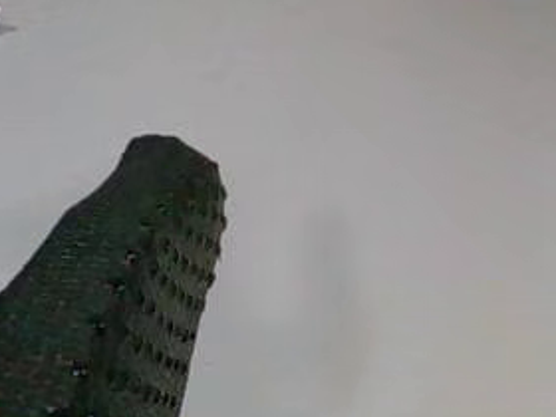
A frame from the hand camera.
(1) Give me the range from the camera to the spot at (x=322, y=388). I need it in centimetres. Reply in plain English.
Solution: Estimated at 23.0 centimeters.
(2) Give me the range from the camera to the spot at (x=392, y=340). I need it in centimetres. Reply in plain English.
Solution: Estimated at 25.0 centimeters.
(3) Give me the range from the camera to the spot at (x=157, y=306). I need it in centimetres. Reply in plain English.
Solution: Estimated at 8.1 centimeters.
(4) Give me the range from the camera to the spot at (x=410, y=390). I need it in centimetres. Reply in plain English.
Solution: Estimated at 23.5 centimeters.
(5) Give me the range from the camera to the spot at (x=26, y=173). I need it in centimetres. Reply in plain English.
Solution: Estimated at 28.8 centimeters.
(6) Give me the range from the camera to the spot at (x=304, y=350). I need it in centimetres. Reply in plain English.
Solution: Estimated at 24.1 centimeters.
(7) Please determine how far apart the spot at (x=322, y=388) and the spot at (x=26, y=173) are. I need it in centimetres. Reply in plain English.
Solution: Straight line: 12.9 centimeters.
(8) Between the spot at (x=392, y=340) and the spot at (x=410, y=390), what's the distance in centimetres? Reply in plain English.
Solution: They're about 1.9 centimeters apart.
